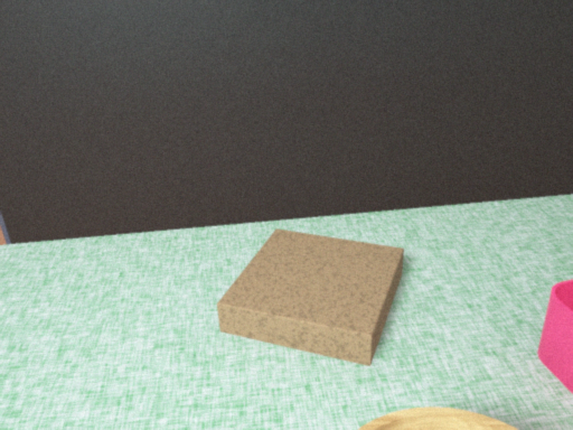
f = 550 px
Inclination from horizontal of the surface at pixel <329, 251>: 0 deg
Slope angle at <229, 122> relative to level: 90 deg
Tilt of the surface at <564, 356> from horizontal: 90 deg
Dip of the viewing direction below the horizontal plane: 28 deg
